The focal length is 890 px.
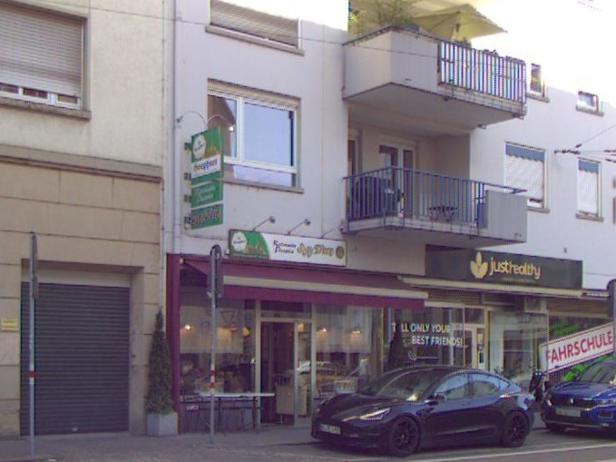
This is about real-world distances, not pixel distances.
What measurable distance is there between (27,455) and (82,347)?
3.49m

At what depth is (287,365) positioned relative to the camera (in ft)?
65.3

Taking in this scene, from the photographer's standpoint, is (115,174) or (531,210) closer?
(115,174)

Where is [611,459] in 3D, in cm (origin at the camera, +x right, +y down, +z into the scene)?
(418, 307, 1273)

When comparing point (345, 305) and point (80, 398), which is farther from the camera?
point (345, 305)

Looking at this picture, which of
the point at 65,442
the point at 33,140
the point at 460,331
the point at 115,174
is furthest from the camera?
the point at 460,331

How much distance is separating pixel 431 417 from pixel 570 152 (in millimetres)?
12124

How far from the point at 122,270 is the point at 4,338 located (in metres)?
2.77

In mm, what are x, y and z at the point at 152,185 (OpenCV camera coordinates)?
(-2901, -812, 16547)

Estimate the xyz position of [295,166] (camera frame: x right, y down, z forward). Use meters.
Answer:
(-0.32, -1.26, 18.92)

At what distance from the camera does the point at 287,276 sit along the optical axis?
17.2 metres

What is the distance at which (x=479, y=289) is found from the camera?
79.2 ft

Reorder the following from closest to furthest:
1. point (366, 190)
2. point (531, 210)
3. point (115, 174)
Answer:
point (115, 174), point (366, 190), point (531, 210)

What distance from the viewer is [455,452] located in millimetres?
14099

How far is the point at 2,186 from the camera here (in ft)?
47.9

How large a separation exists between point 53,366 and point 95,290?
60.9 inches

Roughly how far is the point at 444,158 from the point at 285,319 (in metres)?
5.47

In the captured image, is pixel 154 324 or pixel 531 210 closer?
pixel 154 324

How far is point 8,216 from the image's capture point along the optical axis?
14.6 meters

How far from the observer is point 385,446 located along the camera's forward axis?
14683 mm

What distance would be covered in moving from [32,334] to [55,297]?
0.79 metres

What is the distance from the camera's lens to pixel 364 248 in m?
19.9

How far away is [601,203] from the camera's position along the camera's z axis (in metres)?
25.9
